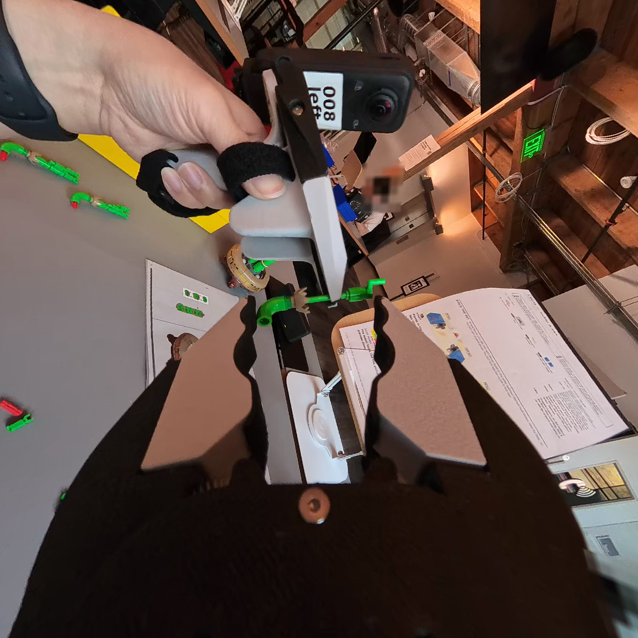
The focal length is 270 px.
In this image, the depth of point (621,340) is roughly 3.30 m.
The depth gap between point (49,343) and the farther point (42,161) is 0.06 m.
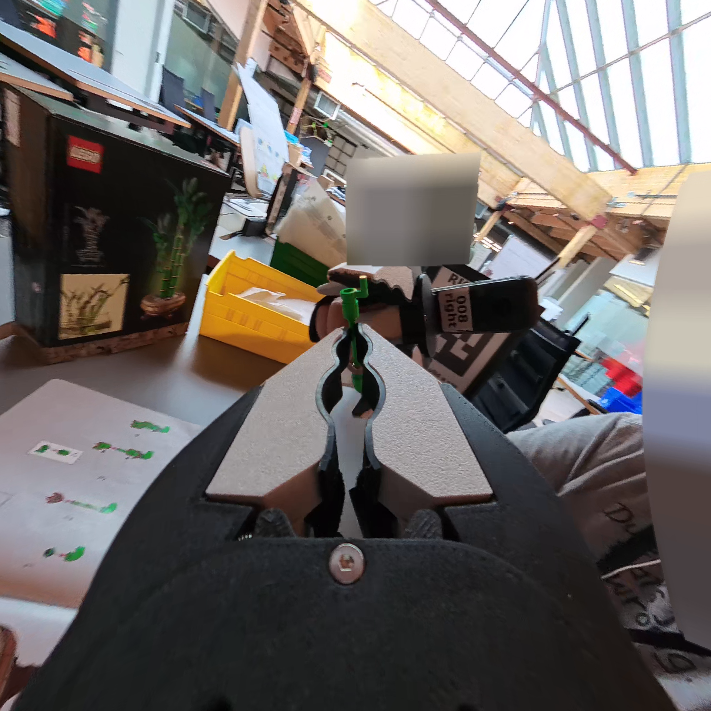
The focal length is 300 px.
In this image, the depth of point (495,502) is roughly 0.06 m.
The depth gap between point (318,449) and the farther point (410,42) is 4.76 m.
